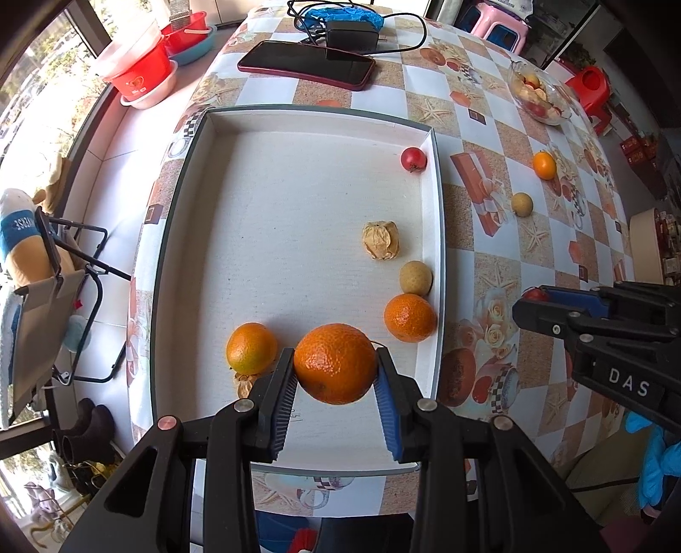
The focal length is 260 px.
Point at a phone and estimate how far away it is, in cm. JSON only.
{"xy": [336, 68], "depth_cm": 22.5}
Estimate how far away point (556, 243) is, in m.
0.23
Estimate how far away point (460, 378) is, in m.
0.20
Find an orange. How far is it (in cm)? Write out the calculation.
Position in the image: (334, 357)
Edge pixels: (293, 364), (376, 364)
Span in pixels = 376 - 293 = 83 px
True span: about 3.4 cm
Distance from the camera = focal length * true span / span in pixels = 260 * 3.4 / 83 = 10.7 cm
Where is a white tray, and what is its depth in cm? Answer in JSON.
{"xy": [277, 191], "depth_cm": 20.7}
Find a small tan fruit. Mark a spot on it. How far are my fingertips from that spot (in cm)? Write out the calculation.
Where the fingertips would meet: at (333, 358), depth: about 13.1 cm
Small tan fruit: at (415, 275), depth: about 18.5 cm
Forward = object depth - fingertip depth = 18.5 - 13.1 = 5.4 cm
Right of the fingertips: about 5.9 cm
Down from the fingertips: about -4.6 cm
Total distance = sqrt(forward^2 + right^2 + down^2) = sqrt(5.4^2 + 5.9^2 + (-4.6)^2) = 9.2 cm
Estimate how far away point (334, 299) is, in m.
0.20
